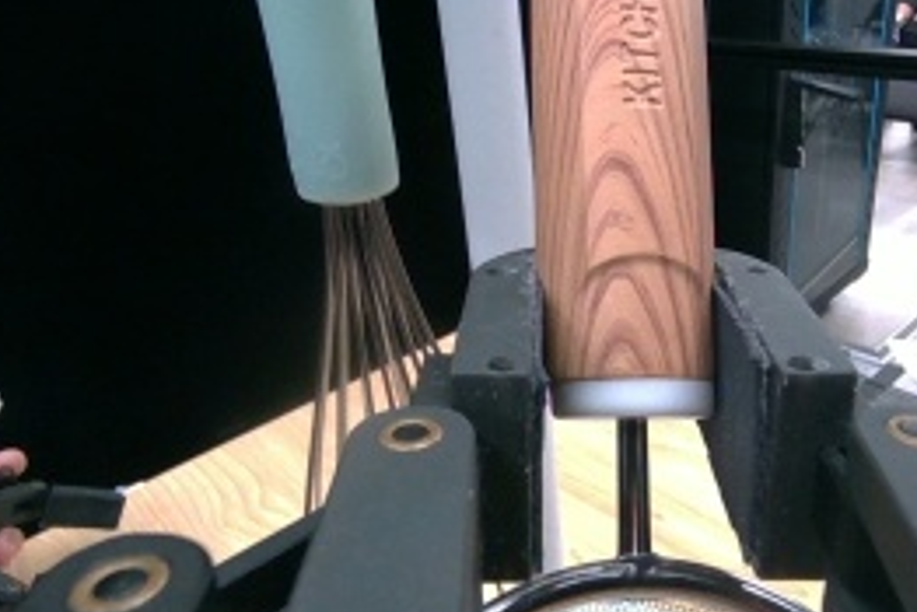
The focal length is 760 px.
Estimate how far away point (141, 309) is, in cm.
116.6
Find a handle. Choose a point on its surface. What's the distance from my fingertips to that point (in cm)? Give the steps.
Where the fingertips would meet: pixel (636, 337), depth ~ 11.2 cm
Handle: pixel (621, 127), depth ~ 9.8 cm
Forward = object depth - fingertip depth = 9.8 - 11.2 = -1.4 cm
Right of the fingertips ~ -0.3 cm
Down from the fingertips ~ -2.8 cm
Distance = sqrt(forward**2 + right**2 + down**2) = sqrt((-1.4)**2 + (-0.3)**2 + (-2.8)**2) = 3.1 cm
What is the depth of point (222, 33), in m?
1.12
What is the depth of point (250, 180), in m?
1.22
